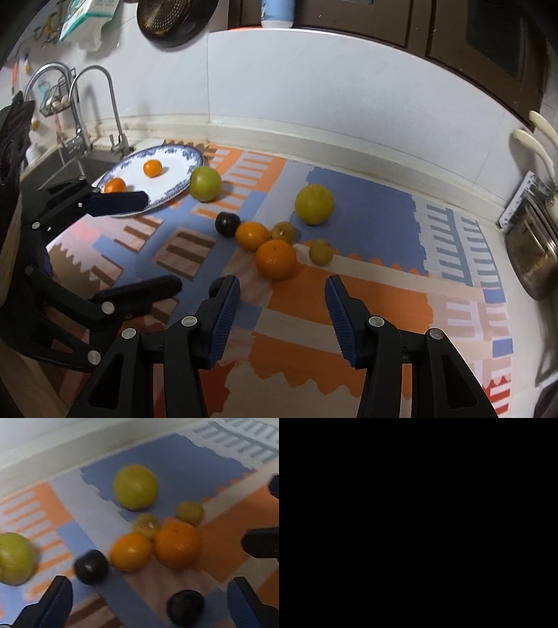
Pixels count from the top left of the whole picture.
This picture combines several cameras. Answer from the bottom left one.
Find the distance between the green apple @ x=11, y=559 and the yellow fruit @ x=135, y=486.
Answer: 0.141 m
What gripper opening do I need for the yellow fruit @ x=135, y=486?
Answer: 0.049 m
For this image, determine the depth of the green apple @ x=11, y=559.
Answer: 0.196 m
